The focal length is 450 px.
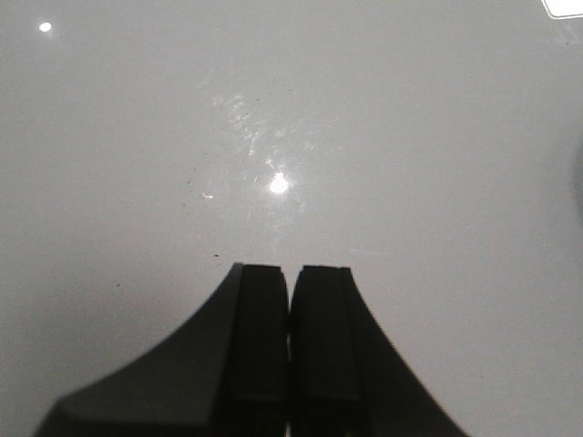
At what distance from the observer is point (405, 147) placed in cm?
36.1

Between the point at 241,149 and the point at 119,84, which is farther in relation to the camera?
the point at 119,84

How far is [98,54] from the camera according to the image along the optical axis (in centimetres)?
45.5

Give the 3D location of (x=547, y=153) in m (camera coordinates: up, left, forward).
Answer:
(0.034, -0.196, 0.345)

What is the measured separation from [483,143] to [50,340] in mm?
353

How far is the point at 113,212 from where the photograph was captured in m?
0.361

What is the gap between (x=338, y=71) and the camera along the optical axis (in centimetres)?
40.9

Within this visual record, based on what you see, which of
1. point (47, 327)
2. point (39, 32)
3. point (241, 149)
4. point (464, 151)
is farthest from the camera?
point (39, 32)

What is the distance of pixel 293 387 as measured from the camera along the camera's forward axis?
0.261 ft

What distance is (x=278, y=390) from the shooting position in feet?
0.240

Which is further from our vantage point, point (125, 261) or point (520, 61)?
point (520, 61)

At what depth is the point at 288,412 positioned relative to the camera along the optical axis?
76 mm

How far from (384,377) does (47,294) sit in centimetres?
32.6

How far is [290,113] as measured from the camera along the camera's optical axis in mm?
392

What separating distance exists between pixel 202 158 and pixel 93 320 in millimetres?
149

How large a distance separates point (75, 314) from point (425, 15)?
0.400 meters

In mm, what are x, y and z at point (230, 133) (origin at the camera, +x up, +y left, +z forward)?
(56, 53, 388)

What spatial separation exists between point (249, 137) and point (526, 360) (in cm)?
25.9

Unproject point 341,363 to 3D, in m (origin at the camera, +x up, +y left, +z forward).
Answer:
(-0.029, -0.009, 0.079)

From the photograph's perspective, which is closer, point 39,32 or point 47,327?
point 47,327

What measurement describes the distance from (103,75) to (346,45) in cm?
23.8

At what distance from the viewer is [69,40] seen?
18.49 inches

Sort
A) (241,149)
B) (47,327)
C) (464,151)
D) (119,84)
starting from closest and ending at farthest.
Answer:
(47,327) → (464,151) → (241,149) → (119,84)
